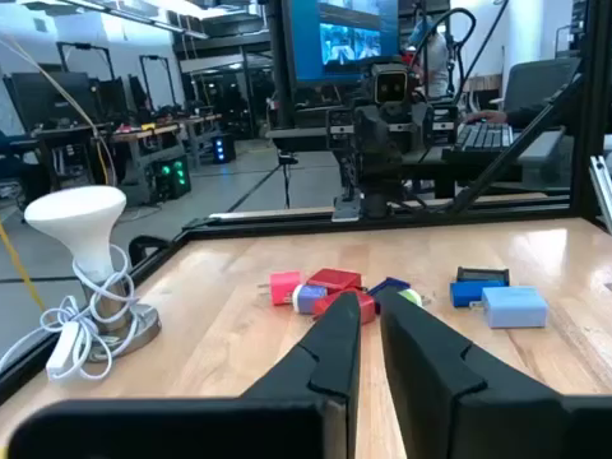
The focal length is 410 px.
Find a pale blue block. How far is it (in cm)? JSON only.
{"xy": [517, 306], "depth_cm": 41.6}
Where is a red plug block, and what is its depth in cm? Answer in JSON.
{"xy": [334, 279], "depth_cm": 49.4}
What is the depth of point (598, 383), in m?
0.34
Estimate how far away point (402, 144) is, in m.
0.58
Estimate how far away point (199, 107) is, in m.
5.21
